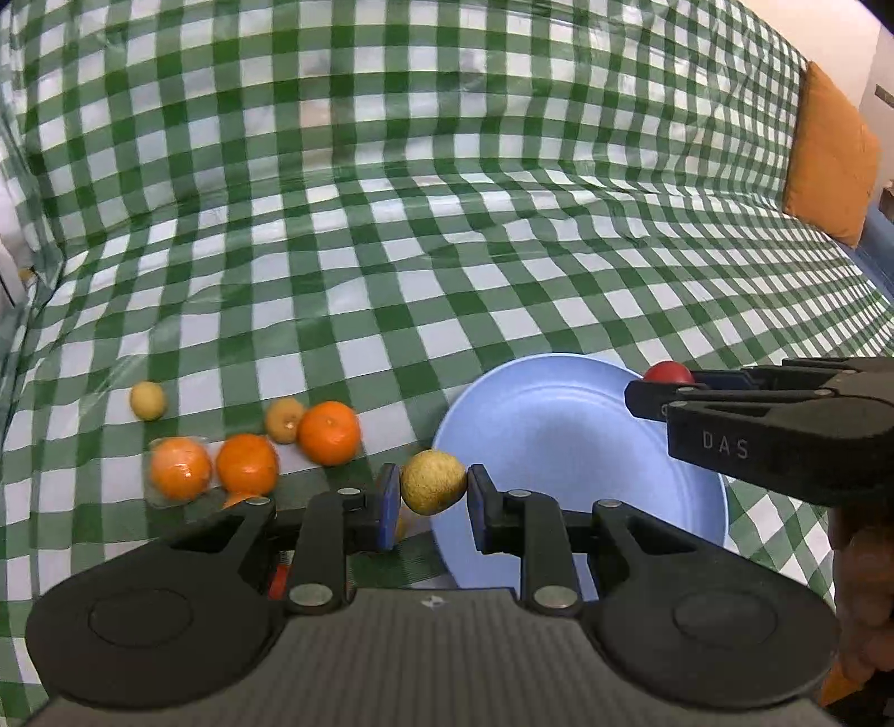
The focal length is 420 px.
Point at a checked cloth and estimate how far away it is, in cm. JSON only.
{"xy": [361, 203], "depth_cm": 39.8}
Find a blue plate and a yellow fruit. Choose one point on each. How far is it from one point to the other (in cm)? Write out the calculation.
Blue plate: pixel (547, 423), depth ≈ 26.6 cm
Yellow fruit: pixel (433, 478), depth ≈ 14.1 cm
Gap across the image ≈ 7.5 cm
Depth gap = 26.6 - 14.1 = 12.5 cm
Total distance = √(gap across the image² + depth gap²) = √(7.5² + 12.5²) = 14.6 cm
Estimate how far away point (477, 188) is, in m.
0.437
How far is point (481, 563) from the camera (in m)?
0.204
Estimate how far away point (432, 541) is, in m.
0.216
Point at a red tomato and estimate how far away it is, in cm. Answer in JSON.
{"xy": [665, 369], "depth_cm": 19.2}
